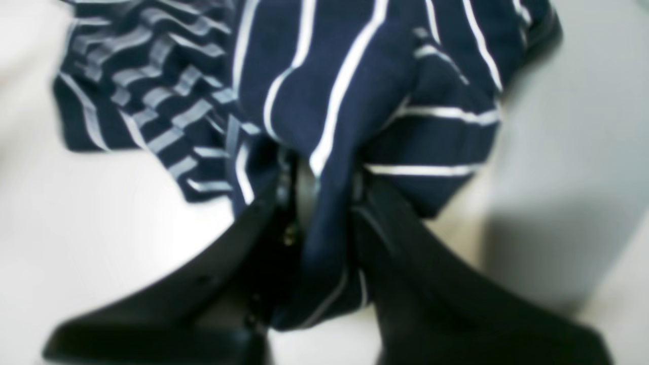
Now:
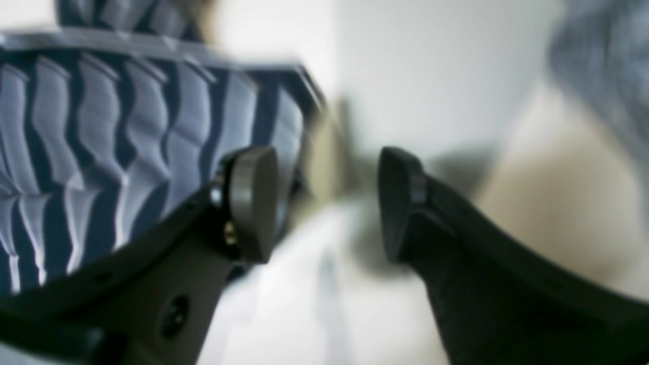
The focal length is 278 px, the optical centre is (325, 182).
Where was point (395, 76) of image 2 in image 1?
[559, 142]
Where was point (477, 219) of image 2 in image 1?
on the gripper
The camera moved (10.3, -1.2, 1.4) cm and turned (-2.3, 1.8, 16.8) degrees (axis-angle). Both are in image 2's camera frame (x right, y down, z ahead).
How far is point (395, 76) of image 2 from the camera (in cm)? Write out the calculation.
Same point in image 1: (559, 142)
Lens distortion: small
Without the rotation = (559, 142) rotated by (2.3, -1.8, -16.8) degrees = (524, 68)
Parallax in x = 524 - 395 = 129 px
Pixels from centre = 524 - 325 = 199 px
Depth = (focal length * move right - pixels from centre * move ahead) / parallax = (278 * 10.3 - 199 * 1.4) / 129 = (2863.4 - 278.6) / 129 = 2584.8 / 129 = 20.0 cm
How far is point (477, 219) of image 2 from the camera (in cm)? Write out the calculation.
Same point in image 1: it moves with the camera, so can't triangulate
Depth by eye ≈ 7.1 cm
